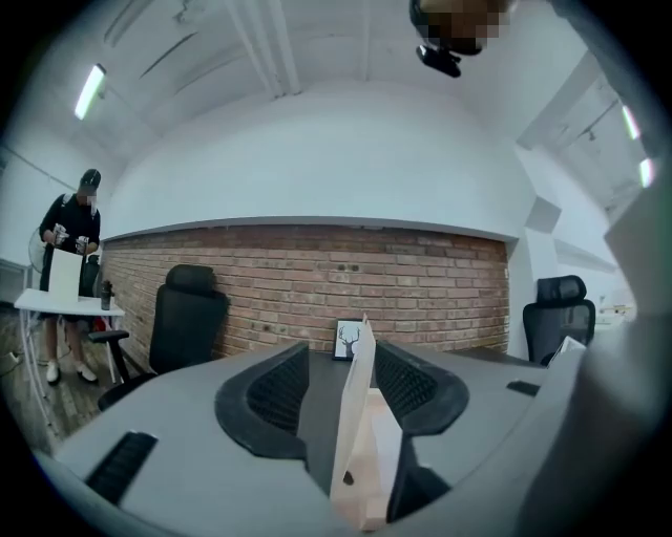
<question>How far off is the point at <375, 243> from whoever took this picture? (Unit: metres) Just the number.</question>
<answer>0.840</answer>
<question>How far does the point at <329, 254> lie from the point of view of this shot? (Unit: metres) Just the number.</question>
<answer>0.843</answer>
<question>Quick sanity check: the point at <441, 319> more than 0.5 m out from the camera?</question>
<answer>yes</answer>
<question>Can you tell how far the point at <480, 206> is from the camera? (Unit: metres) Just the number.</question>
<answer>0.705</answer>
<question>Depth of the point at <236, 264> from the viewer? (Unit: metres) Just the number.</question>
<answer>0.862</answer>
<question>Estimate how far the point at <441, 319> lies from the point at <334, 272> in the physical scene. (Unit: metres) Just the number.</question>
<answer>0.635</answer>
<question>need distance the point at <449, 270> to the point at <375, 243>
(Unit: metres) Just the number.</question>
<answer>0.457</answer>
